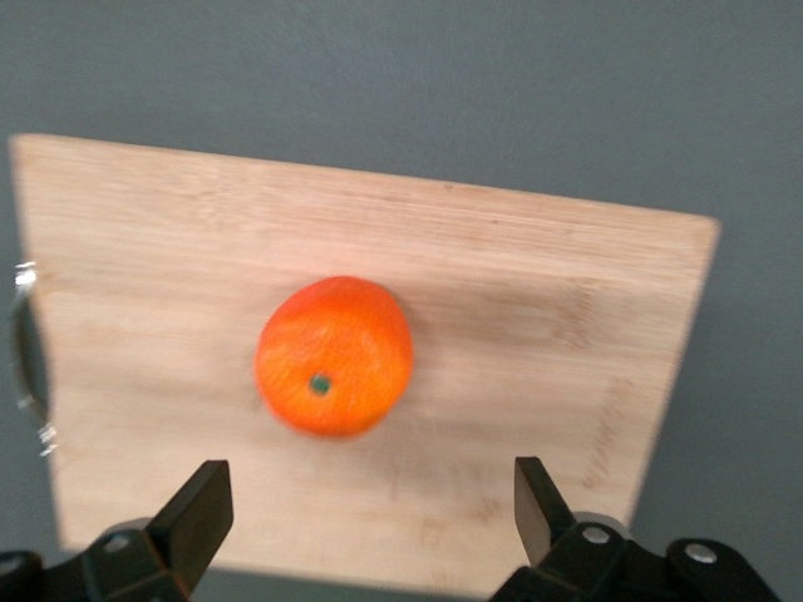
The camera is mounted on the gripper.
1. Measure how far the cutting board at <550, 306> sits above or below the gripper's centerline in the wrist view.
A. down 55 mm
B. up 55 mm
B.
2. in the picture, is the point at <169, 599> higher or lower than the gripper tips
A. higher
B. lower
B.
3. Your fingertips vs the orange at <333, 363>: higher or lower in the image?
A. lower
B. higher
A.
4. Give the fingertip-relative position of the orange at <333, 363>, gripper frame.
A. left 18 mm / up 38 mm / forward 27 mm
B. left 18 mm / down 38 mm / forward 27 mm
A.
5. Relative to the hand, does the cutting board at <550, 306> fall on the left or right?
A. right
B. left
A.
